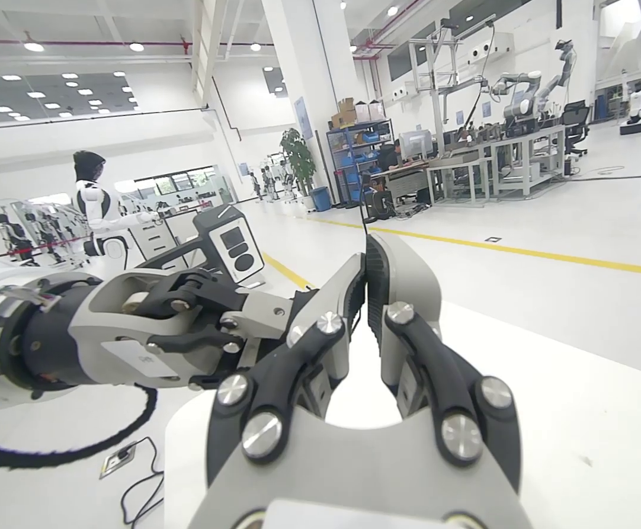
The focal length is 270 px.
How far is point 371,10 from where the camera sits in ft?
17.666

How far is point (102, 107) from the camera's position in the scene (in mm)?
6556

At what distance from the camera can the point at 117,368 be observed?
0.184 meters

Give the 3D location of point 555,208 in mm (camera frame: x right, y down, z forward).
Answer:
(2682, -639, 2538)

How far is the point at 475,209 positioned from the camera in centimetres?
330.3

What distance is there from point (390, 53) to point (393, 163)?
13.353 ft

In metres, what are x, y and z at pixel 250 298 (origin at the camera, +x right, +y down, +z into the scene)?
(-0.039, 0.020, 0.167)

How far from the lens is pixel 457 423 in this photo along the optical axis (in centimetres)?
5.6

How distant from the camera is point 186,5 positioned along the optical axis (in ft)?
18.324

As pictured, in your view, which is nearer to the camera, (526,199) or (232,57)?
(526,199)

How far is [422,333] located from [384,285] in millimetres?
26

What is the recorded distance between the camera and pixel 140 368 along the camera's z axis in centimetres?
18.6

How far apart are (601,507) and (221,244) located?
453mm

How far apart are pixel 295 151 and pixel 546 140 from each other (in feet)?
14.256

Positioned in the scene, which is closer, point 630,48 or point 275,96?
point 630,48

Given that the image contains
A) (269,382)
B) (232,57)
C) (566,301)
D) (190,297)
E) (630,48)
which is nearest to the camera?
(269,382)

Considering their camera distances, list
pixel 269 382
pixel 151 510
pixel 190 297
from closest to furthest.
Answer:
1. pixel 269 382
2. pixel 190 297
3. pixel 151 510

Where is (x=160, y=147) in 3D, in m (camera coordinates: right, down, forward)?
(-3.719, -2.851, 6.955)

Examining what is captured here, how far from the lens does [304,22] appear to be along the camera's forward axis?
14.174 feet

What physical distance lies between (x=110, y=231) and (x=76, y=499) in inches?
74.21

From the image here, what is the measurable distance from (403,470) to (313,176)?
18.897 feet

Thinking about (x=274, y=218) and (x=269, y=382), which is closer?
(x=269, y=382)

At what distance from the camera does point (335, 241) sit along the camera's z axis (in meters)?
3.722
